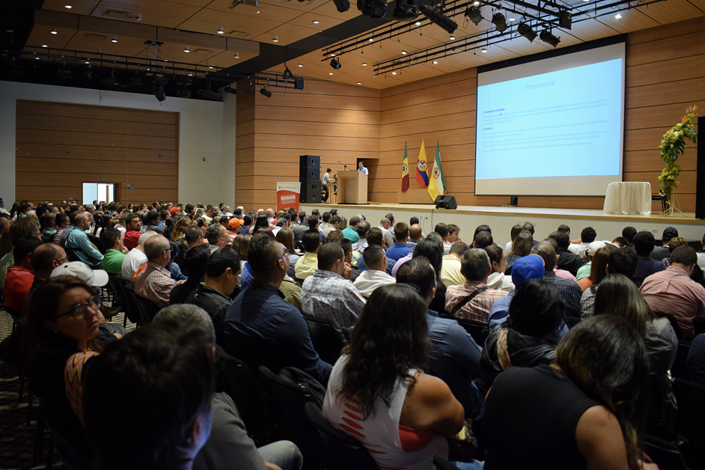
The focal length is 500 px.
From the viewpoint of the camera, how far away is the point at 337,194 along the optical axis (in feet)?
50.1

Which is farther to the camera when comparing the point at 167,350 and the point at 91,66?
the point at 91,66

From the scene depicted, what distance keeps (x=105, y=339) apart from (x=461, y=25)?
10917mm

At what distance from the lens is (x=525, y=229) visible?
244 inches

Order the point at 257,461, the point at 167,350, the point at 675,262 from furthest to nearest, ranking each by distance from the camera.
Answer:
the point at 675,262
the point at 257,461
the point at 167,350

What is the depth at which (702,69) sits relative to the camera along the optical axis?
10.1m

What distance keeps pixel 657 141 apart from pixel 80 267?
11.5 m

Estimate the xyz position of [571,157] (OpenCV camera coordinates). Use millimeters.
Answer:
(5282, -1870, 12052)

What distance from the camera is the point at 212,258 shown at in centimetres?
309

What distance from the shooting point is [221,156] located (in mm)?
18876

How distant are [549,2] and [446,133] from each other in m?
6.97

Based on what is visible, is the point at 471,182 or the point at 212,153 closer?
the point at 471,182

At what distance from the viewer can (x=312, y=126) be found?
17.1 m

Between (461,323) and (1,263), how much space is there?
14.9 ft

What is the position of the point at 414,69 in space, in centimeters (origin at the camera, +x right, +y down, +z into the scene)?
(185, -496, 1493)

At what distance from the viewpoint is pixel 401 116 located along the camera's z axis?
56.1 ft

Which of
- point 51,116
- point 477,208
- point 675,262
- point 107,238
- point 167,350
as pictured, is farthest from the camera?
point 51,116

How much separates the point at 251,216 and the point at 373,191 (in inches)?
394

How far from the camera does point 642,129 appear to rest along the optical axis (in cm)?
1107

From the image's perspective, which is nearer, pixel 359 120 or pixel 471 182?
pixel 471 182

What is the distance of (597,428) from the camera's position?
128 centimetres

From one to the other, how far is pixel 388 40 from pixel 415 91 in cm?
442

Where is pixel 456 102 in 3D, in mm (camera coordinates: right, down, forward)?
(3150, -4013, 15166)
